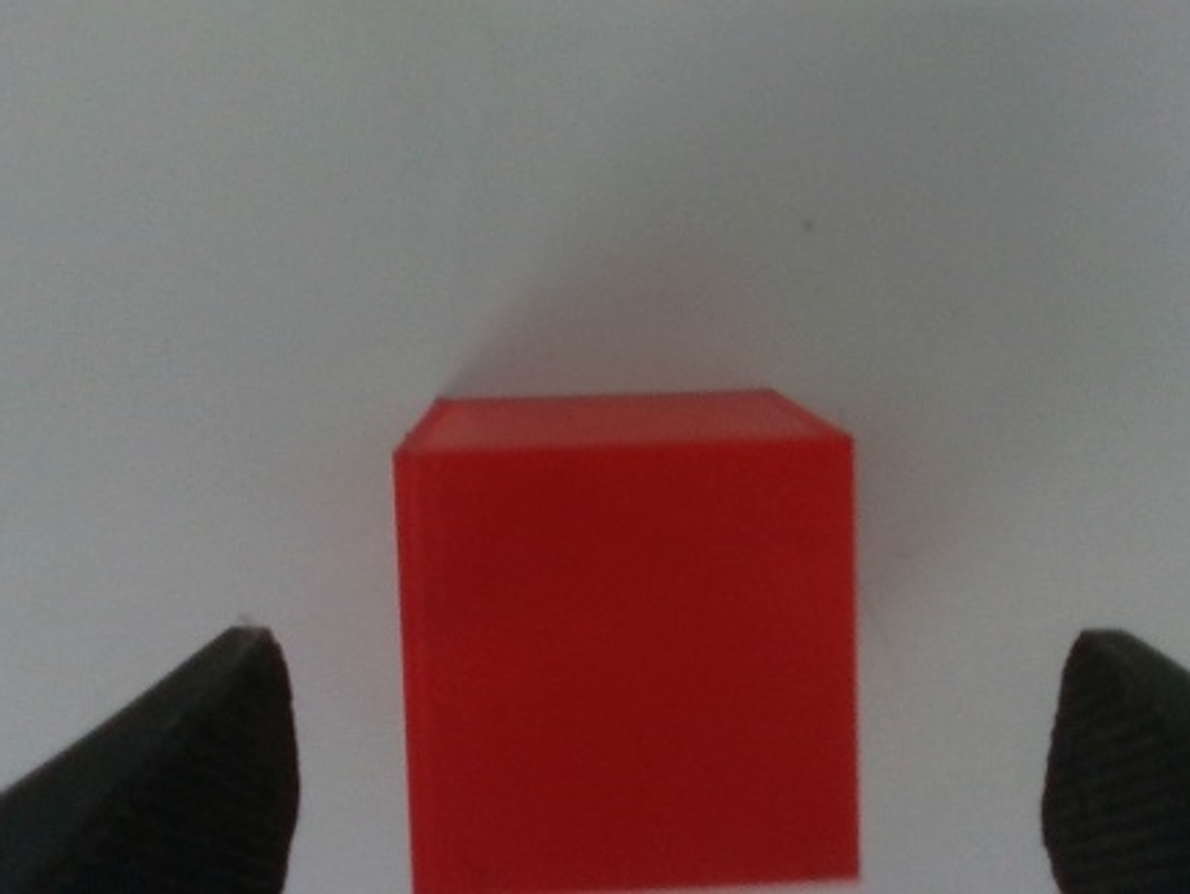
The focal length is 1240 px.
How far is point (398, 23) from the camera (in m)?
0.17
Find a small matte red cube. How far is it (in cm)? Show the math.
Position in the image: (623, 525)
Edge pixels: (403, 647), (852, 635)
Size in the image = √((852 − 403)² + (647 − 635)²) = 449 px
Physical size ≈ 5.0 cm
Distance from the camera = focal length × physical size ÷ size in the image = 1240 × 5.0 ÷ 449 = 13.8 cm
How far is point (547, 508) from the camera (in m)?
0.13
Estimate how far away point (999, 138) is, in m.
0.17
